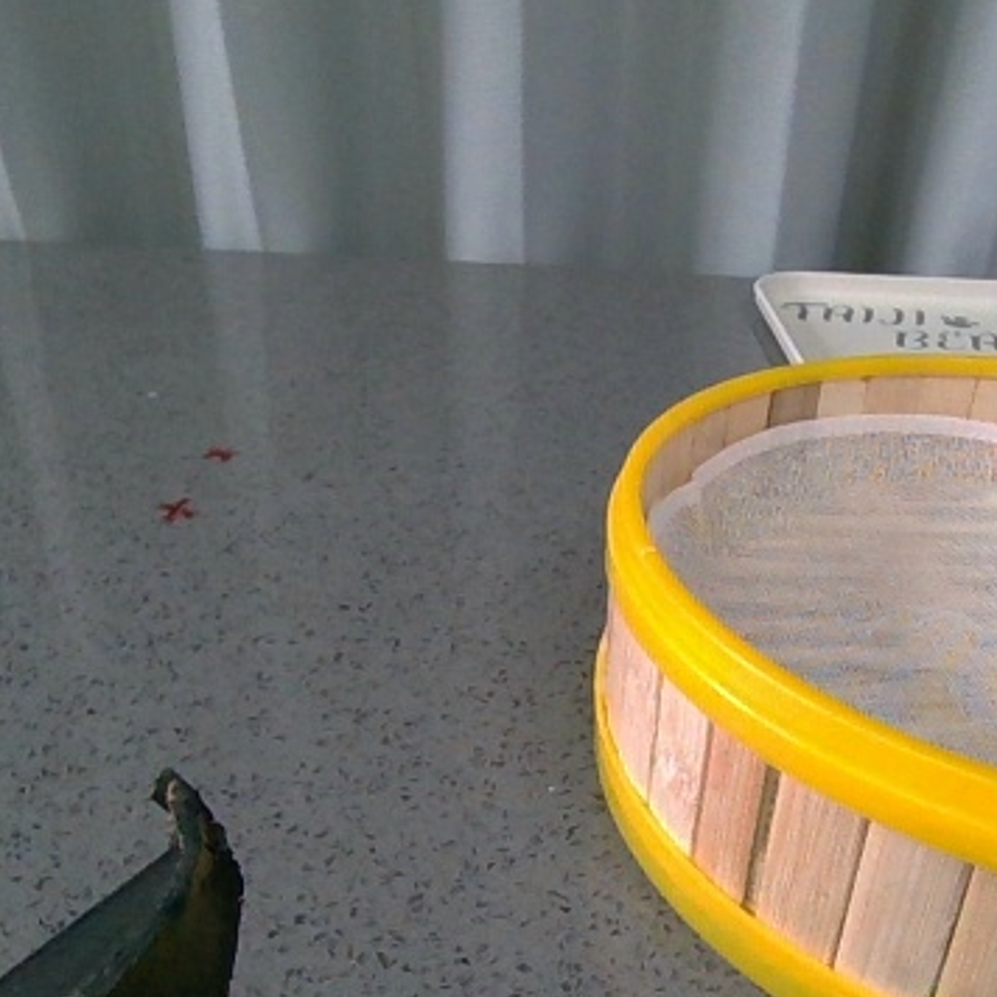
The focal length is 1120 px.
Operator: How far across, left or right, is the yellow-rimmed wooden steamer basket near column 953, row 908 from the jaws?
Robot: 5.1 centimetres to the right
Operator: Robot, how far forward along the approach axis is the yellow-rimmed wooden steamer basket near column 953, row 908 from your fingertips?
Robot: 6.0 centimetres
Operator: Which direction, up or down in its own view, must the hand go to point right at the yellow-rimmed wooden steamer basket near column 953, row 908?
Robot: down
